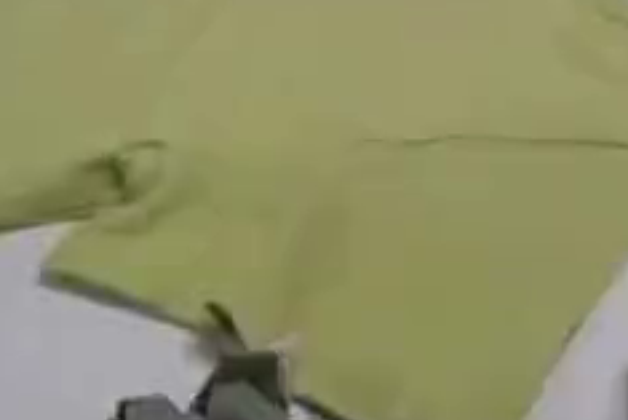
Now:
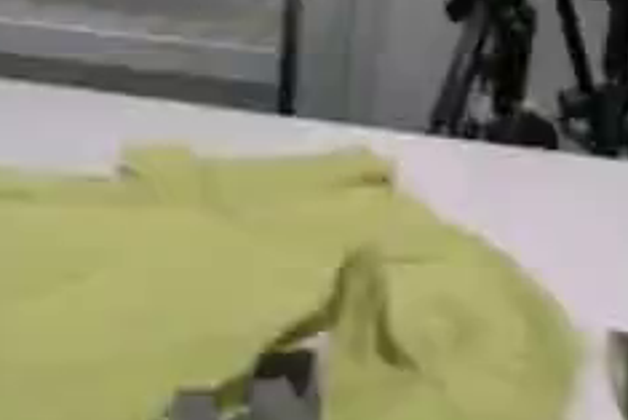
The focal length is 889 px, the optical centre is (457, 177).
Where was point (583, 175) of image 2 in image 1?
out of view
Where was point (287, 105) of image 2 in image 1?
out of view
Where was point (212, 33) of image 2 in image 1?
out of view
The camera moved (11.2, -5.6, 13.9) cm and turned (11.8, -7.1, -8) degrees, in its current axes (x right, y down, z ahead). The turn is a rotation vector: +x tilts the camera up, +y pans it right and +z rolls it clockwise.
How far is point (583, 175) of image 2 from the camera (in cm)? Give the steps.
Same point in image 1: out of view, so can't triangulate
Depth: about 56.2 cm
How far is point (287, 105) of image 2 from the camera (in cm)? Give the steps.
Same point in image 1: out of view, so can't triangulate
Depth: about 93.2 cm
